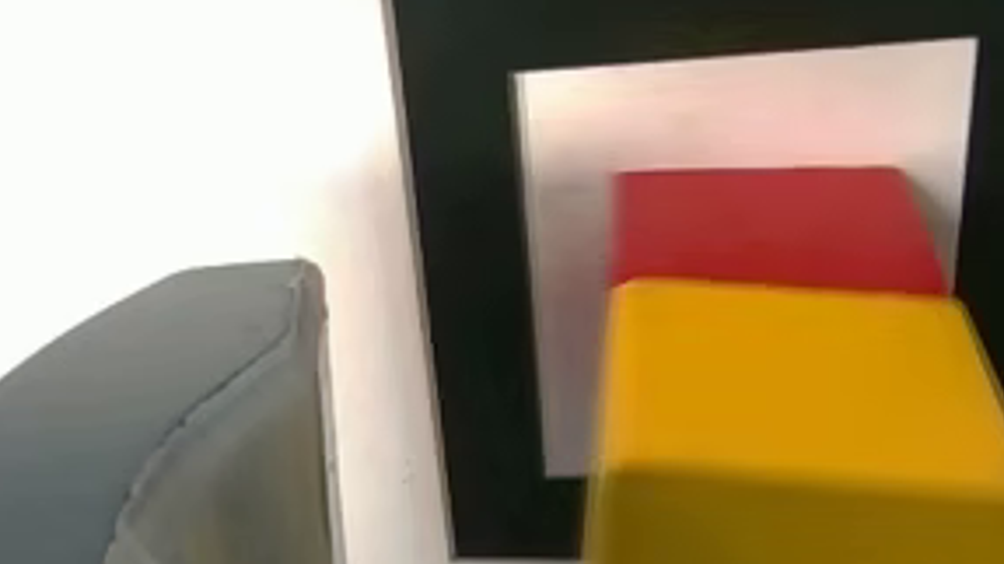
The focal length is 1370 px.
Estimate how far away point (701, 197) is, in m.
0.19
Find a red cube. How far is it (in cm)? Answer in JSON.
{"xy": [774, 229], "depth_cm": 18.0}
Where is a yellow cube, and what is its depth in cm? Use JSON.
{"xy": [806, 523], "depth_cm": 13.2}
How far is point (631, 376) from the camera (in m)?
0.15
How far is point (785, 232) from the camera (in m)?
0.18
